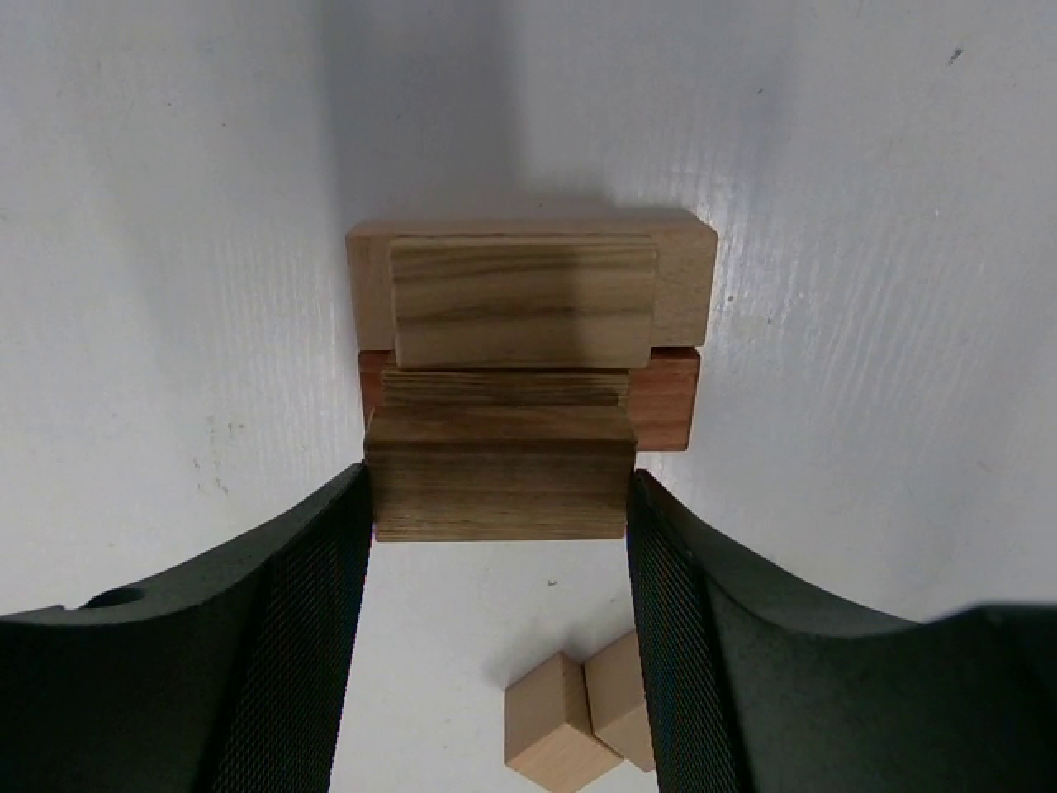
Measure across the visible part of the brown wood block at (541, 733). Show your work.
Physical size: about 3.2 cm
Edge pixels: (504, 751), (588, 713)
Size in pixels = sqrt((588 - 504)^2 + (751 - 713)^2) = 92 px
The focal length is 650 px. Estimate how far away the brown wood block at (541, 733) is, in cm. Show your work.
Distance from the camera = focal length * physical size / size in pixels = 650 * 3.2 / 92 = 22.6 cm
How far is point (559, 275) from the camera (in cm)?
14.0
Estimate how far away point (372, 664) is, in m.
0.232
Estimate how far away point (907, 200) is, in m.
0.163
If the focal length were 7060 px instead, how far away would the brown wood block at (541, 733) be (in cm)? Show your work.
Distance from the camera = focal length * physical size / size in pixels = 7060 * 3.2 / 92 = 245.6 cm
